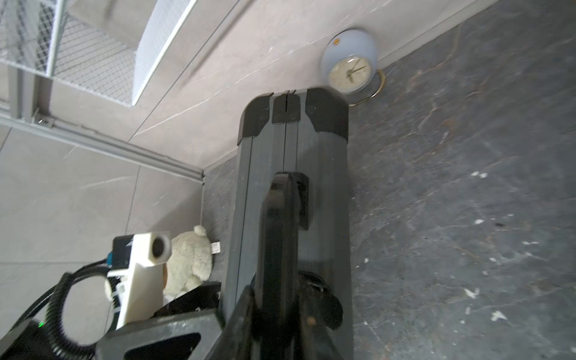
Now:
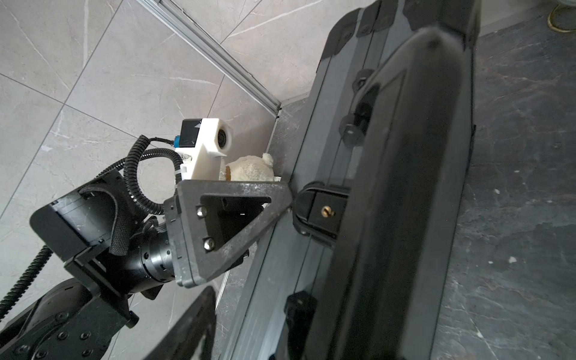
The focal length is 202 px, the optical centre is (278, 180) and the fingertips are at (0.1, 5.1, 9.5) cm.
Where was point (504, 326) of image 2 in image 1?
[374, 310]
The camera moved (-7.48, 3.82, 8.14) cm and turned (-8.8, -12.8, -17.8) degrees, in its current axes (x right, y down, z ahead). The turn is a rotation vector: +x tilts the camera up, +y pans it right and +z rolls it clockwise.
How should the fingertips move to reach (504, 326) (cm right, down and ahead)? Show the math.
Match in image 1: (374, 310)
Lens distortion: small
Without the rotation = (374, 310) rotated by (8.8, 12.8, 17.8) degrees = (380, 311)
Disparity in x = 380 - 504 = -124 px
Pixels from centre = 380 - 278 = 102 px
Depth = (focal length * move right - pixels from centre * move ahead) / disparity = (202 * (-7.48) - 102 * 8.14) / (-124) = (-1510.96 - 830.28) / (-124) = -2341.24 / (-124) = 18.9 cm
Right of the camera ~ 21.2 cm
Down from the camera ~ 12.7 cm
From the fingertips = (right, down, depth) - fingertips = (21.2, 12.7, 18.9) - (0.1, 5.1, 9.5) = (21.1, 7.6, 9.4) cm
Is that point where the fingertips would close? no
